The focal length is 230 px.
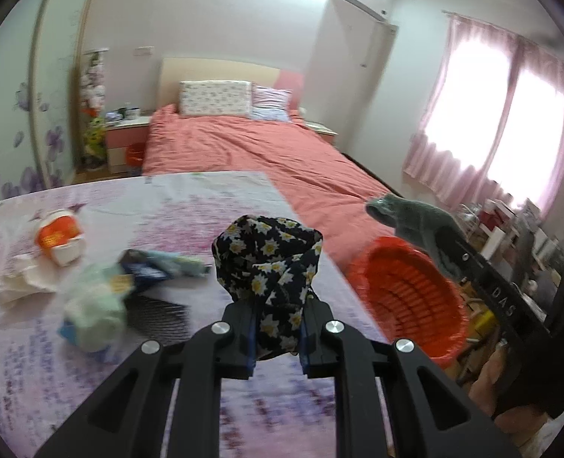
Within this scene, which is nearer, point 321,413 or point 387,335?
point 321,413

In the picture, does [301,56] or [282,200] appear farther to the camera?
[301,56]

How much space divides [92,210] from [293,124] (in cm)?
210.9

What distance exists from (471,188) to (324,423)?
244.3 cm

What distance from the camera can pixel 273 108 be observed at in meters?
2.064

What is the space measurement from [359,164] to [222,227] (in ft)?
10.151

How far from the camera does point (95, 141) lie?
1457 mm

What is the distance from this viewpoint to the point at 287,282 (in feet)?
0.313

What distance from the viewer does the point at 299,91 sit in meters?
2.221

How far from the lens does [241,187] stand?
472mm

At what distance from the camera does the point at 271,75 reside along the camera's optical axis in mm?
1984

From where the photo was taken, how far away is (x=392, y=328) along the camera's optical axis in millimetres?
505

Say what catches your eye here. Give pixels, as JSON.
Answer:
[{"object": "floral cloth wad", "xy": [268, 262]}]

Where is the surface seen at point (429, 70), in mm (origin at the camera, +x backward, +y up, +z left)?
(-1808, 1861, -1745)

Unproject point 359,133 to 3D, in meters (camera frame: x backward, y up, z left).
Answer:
(-2.964, 1.359, -1.105)

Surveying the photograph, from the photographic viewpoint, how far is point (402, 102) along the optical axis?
225.9 cm

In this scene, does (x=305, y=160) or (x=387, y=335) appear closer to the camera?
(x=387, y=335)

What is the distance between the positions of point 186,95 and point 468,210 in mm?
2669
